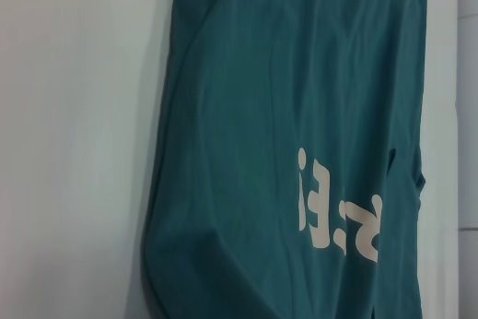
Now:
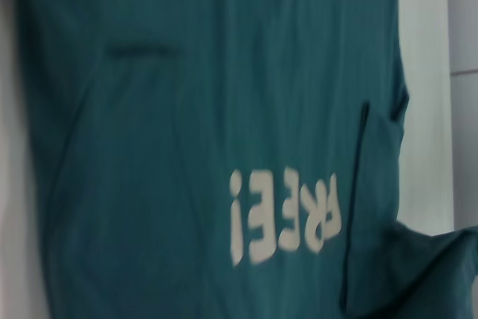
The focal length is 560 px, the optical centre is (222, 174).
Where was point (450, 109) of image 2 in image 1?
[457, 262]
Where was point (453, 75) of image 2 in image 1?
[461, 229]
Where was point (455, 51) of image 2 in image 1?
[463, 207]
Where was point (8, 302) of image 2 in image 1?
out of view
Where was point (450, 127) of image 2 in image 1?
[458, 280]
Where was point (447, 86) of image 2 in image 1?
[456, 238]
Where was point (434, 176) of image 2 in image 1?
out of view
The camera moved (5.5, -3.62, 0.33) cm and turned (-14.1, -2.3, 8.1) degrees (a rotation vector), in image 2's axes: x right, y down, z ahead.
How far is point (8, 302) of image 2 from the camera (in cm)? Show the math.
Match in image 1: out of view, so can't triangulate
Depth ≈ 20.1 cm
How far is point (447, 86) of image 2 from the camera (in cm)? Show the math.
Match in image 1: (456, 238)
Lens distortion: small
Without the rotation = (456, 238) rotated by (14.1, 2.3, -8.1) degrees = (482, 63)
Disparity in x = 482 − 447 = 35 px
Pixels from centre = 482 − 222 = 260 px
Depth = (focal length × move right − pixels from centre × move ahead) / disparity = (560 × 5.5 − 260 × 0.33) / 35 = (3080 − 85.8) / 35 = 2994.2 / 35 = 85.5 cm
